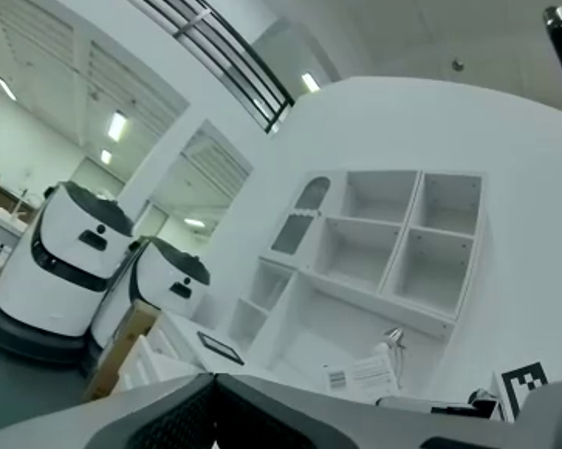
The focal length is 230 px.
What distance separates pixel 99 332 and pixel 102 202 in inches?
32.84

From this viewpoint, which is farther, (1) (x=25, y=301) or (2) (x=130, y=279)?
(2) (x=130, y=279)

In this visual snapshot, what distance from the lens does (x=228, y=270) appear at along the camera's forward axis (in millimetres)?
1826

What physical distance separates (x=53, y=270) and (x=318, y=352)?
1.412 meters

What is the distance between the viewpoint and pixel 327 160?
1.900 metres

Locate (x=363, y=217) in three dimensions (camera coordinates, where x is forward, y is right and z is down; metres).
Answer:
(1.385, 0.472, -0.045)

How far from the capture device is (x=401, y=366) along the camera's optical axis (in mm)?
773

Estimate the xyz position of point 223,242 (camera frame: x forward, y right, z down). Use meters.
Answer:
(2.096, -0.518, 0.159)

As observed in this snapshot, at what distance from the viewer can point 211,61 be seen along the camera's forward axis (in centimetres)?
233.0

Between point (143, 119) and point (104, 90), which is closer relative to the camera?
point (104, 90)

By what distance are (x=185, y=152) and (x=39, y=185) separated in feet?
14.712

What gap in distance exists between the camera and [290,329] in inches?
44.70

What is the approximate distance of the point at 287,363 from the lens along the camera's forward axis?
109.0cm

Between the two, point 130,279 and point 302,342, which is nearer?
point 302,342

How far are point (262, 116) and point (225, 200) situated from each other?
1.914m

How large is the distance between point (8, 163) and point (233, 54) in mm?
5832

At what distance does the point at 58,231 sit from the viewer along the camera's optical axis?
0.829m

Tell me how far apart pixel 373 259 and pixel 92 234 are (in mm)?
1475

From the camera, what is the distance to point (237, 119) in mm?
2402

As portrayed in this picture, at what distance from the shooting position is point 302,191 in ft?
4.733

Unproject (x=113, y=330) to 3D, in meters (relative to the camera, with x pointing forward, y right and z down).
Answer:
(1.070, -0.985, 0.638)

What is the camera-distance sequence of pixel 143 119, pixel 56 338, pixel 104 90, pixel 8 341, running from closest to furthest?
pixel 8 341 → pixel 56 338 → pixel 104 90 → pixel 143 119

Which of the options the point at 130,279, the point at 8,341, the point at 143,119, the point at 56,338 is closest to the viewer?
the point at 8,341
